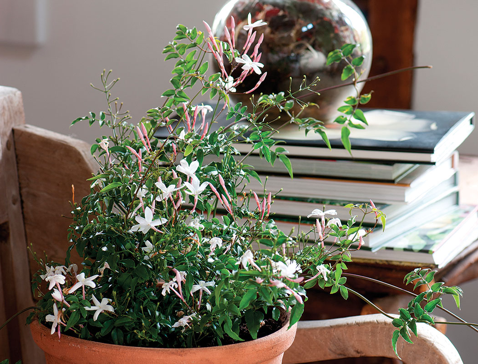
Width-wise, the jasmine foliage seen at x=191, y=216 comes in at 31 centimetres.
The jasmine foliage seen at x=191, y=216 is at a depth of 76 centimetres.
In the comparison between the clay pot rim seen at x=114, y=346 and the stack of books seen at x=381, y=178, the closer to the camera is the clay pot rim.
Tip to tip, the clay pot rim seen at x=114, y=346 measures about 22 centimetres.
